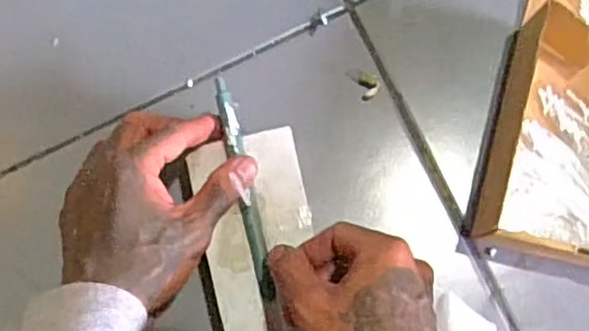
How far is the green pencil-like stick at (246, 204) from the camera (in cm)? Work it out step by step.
Edge pixels: (218, 76), (269, 300)
Real span: about 14.7 cm
Span in pixels = sqrt((269 - 218)^2 + (300 - 76)^2) = 230 px
Focal length: about 650 px
Depth = focal length * real span / span in pixels = 650 * 14.7 / 230 = 41.5 cm
